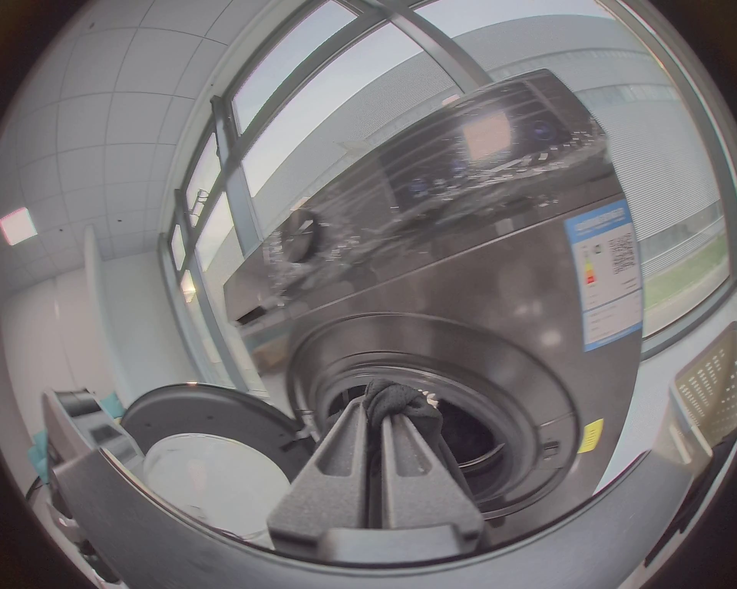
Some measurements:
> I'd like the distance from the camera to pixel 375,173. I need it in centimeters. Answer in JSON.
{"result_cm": 16.2}
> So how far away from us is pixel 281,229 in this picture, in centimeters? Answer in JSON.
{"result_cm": 23.8}
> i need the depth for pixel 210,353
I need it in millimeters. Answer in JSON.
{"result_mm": 2167}
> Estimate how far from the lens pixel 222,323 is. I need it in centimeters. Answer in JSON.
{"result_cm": 182.8}
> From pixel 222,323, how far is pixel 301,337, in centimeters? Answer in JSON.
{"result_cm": 217.8}
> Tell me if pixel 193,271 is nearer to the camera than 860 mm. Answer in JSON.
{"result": false}
